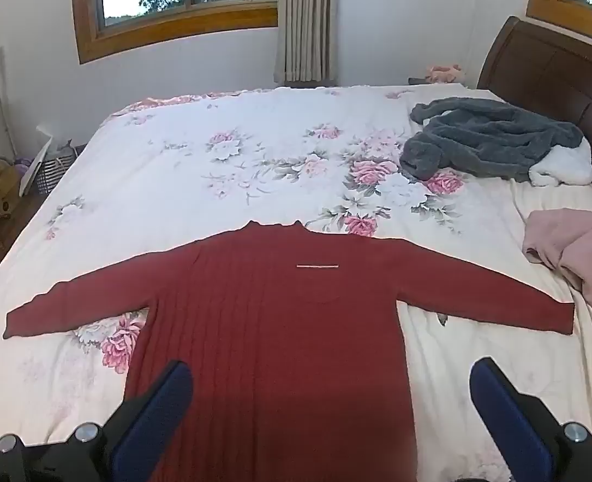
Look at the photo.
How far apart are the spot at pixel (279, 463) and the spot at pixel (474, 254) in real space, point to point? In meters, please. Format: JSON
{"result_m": 0.583}
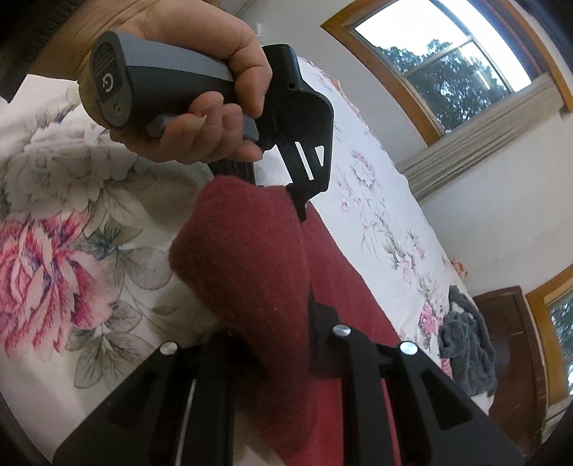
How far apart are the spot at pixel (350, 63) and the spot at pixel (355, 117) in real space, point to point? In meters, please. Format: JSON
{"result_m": 1.037}
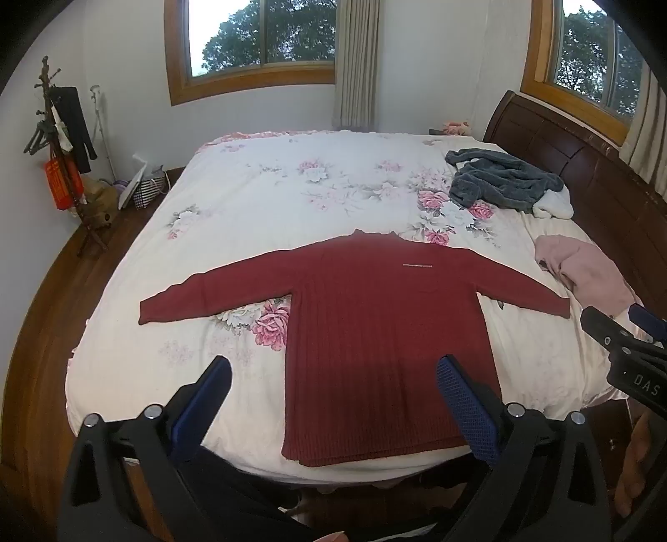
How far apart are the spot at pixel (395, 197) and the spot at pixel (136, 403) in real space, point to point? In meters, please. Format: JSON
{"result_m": 1.065}
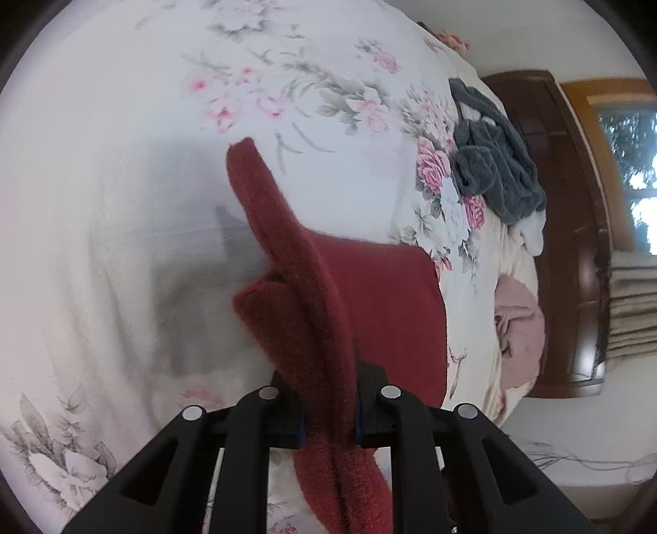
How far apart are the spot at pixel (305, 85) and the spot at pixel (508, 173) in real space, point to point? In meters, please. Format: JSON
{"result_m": 0.721}
